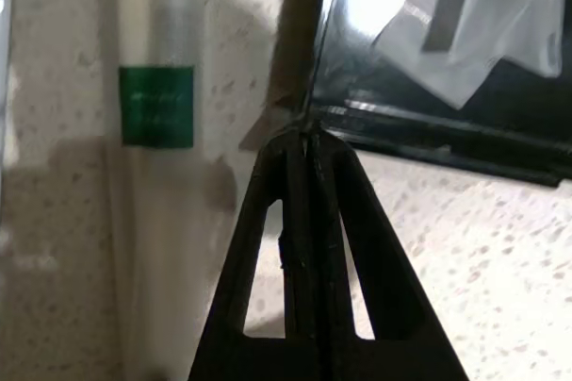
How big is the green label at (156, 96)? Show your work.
Real size: about 2.8 cm
Edges: (156, 66), (156, 147)
Apparent size = 147 - 66 = 81 px
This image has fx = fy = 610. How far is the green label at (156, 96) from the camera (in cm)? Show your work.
Depth = focal length * real size / apparent size = 610 * 2.8 / 81 = 21.1 cm
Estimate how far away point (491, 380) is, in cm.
25.4
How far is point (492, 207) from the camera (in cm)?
23.5
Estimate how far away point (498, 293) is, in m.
0.244
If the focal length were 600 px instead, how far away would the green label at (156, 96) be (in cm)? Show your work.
Depth = focal length * real size / apparent size = 600 * 2.8 / 81 = 20.7 cm
